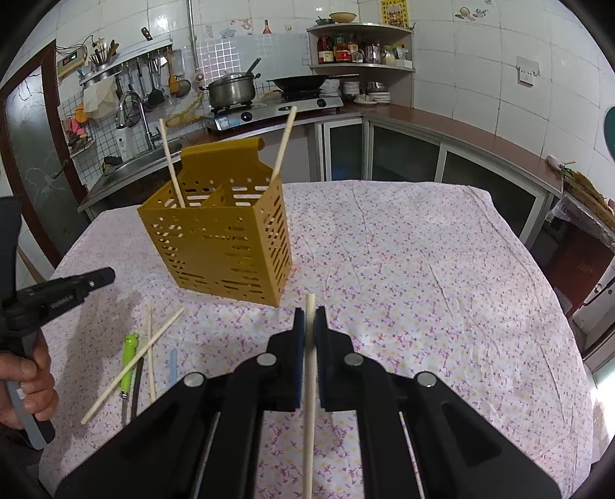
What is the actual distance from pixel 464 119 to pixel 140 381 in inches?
71.16

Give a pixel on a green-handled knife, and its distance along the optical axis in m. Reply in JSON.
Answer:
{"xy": [129, 357], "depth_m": 0.203}

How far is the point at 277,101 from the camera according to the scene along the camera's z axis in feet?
3.588

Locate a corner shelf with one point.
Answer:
(361, 46)

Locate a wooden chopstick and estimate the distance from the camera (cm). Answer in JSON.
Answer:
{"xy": [309, 384], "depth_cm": 11.6}

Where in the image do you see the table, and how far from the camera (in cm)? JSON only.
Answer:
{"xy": [423, 269], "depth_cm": 28.5}

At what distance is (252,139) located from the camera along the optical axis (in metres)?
0.225

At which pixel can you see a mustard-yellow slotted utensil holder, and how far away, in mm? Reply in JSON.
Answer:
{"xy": [223, 238], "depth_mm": 212}

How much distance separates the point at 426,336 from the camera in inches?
8.47

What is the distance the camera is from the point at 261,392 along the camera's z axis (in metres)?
0.066

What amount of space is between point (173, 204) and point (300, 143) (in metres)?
1.040

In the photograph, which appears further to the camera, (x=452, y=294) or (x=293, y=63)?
(x=293, y=63)

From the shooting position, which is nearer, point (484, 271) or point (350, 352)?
point (350, 352)

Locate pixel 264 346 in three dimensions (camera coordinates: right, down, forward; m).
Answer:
(-0.045, 0.097, 0.228)

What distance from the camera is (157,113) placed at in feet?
3.247

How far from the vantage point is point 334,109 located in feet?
3.805

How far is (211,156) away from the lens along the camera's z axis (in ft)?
0.779

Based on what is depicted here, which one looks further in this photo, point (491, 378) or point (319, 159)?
point (319, 159)

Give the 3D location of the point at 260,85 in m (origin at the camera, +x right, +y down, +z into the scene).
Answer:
(-0.323, -1.123, 1.277)

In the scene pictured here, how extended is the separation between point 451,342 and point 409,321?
0.180 feet

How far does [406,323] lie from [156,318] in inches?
11.92

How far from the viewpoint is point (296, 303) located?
0.869 ft

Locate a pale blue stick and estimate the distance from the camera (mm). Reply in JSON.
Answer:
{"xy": [172, 365], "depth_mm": 208}
